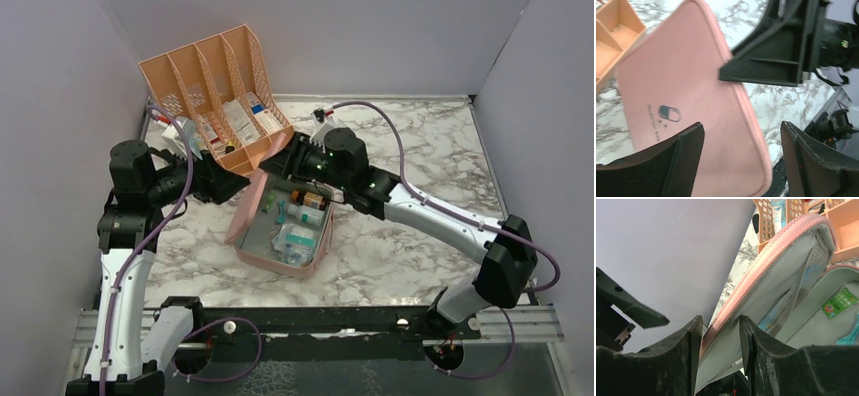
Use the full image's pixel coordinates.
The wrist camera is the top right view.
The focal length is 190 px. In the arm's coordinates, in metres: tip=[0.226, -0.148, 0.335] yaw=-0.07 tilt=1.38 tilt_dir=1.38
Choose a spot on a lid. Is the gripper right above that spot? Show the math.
Lid: pixel (690, 79)
Going straight down, the gripper lands at: (707, 147)
Gap right in the image ≈ -0.029 m
Gap up in the image ≈ 0.075 m
Image right, in the arm's axes = (cos(yaw), sin(yaw)) = (cos(-0.07), sin(-0.07)) = (0.998, -0.070)
Image up, in the arm's axes = (-sin(yaw), cos(yaw)) = (0.070, 0.998)
Move = gap right × image right + gap up × image up = -0.029 × (0.998, -0.070) + 0.075 × (0.070, 0.998) = (-0.024, 0.077) m
New position = tip + move = (0.226, -0.148) + (-0.024, 0.077) = (0.202, -0.071) m
Length of the move = √((-0.024)² + 0.077²) = 0.081 m
Lined up (within 0.02 m)? 0.081 ≥ 0.02, so no
